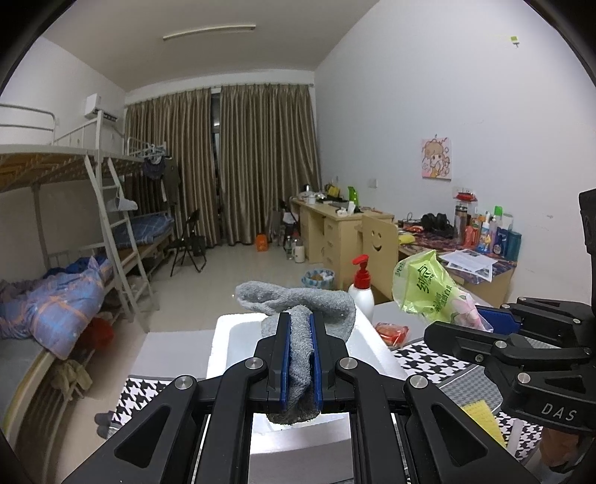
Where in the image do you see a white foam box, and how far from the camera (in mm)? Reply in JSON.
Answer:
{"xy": [238, 336], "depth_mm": 252}

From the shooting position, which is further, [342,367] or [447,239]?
[447,239]

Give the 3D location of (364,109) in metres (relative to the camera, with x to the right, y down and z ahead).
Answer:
(0.707, -1.636, 2.047)

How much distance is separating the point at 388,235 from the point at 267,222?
2.846m

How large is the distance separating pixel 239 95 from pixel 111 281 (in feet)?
10.906

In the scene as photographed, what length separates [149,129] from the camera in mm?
2767

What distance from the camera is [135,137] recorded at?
8.956 ft

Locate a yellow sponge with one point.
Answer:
[481, 417]

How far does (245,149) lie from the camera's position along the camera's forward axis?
3327 millimetres

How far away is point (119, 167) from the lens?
201.3cm

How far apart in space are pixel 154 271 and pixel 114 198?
1.551 m

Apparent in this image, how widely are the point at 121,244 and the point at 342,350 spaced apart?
310.9 cm

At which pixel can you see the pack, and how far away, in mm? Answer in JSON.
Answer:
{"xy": [428, 286], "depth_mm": 120}

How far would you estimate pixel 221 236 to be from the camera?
3839 millimetres

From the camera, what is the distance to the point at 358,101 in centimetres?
212.0

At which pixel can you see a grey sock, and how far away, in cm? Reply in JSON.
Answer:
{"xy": [298, 302], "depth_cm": 14.1}

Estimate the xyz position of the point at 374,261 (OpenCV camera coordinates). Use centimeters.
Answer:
(44.2, 1.2, 131.6)

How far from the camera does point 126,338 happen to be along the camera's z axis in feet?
4.596

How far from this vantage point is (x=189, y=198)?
333.1cm

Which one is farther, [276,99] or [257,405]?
[276,99]

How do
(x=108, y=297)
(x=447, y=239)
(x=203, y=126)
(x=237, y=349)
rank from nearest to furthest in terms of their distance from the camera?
(x=237, y=349)
(x=447, y=239)
(x=108, y=297)
(x=203, y=126)
